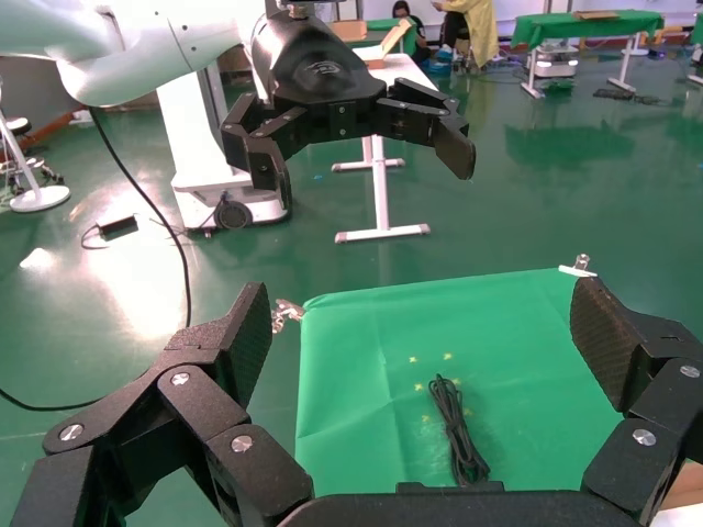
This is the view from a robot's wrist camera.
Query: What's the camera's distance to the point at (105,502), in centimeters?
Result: 8.5
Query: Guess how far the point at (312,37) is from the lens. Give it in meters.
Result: 0.336
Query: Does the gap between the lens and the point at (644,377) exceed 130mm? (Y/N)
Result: N
